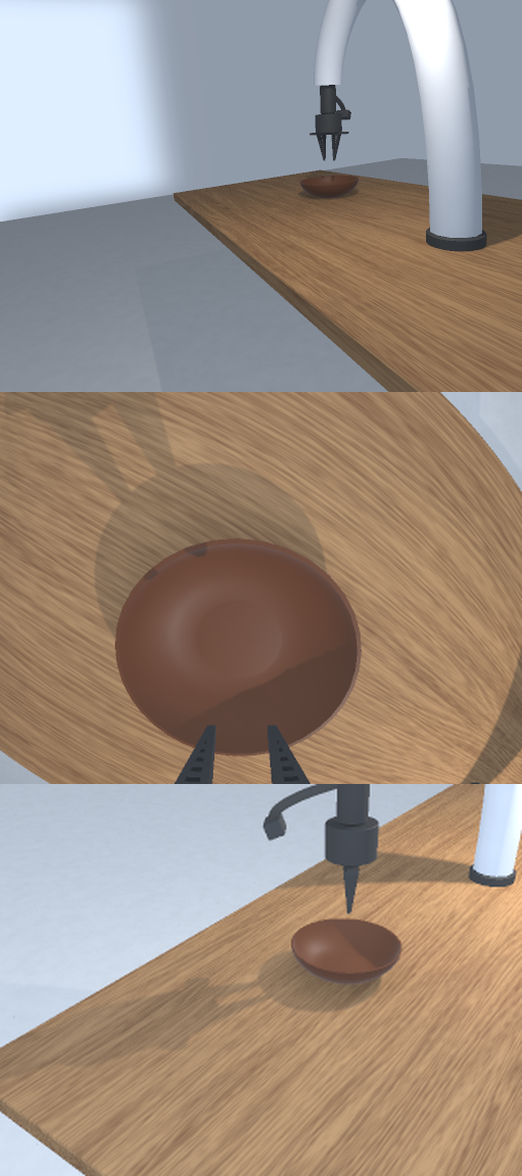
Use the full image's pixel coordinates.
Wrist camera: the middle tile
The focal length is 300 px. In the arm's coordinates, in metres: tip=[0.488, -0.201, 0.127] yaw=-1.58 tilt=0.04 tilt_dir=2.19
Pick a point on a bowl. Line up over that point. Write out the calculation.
Bowl: pixel (238, 644)
Going straight down, the gripper lands at: (244, 642)
Offset right in the picture ≈ -0.005 m
Offset up in the picture ≈ -0.002 m
Picture right, in the arm's axes = (cos(yaw), sin(yaw)) = (cos(-1.58), sin(-1.58)) = (-0.009, -1.000)
Picture up, in the arm's axes = (-sin(yaw), cos(yaw)) = (1.000, -0.009)
Move = offset right × picture right + offset up × picture up = -0.005 × (-0.009, -1.000) + (-0.002) × (1.000, -0.009) = (-0.002, 0.005) m
Target = tip + move = (0.488, -0.201) + (-0.002, 0.005) = (0.486, -0.196) m
Distance to move = √((-0.002)² + 0.005²) = 0.005 m
Lined up already (within 0.02 m)? 0.005 < 0.02, so yes
